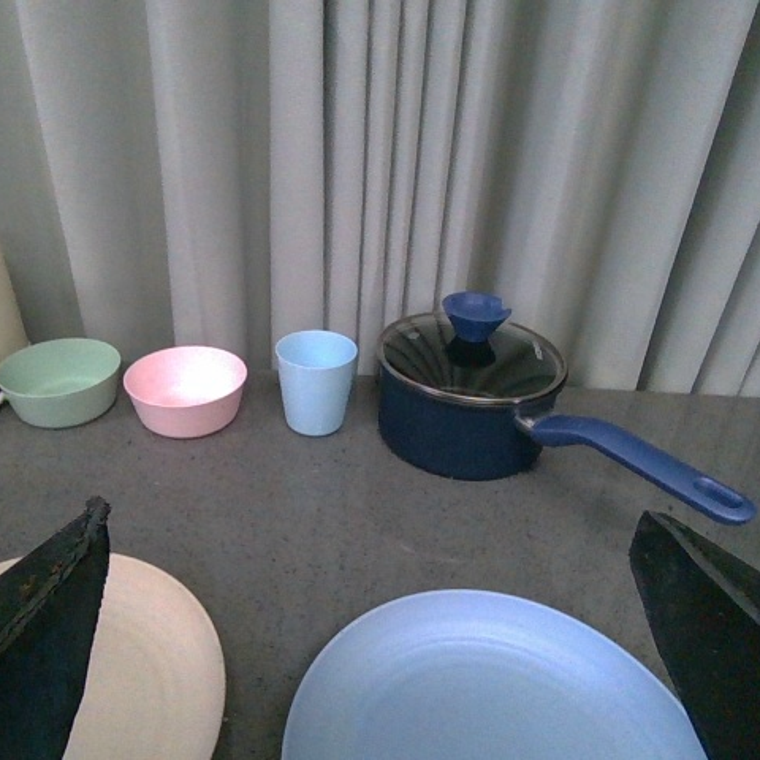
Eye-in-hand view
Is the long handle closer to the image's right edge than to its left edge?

yes

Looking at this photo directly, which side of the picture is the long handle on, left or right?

right

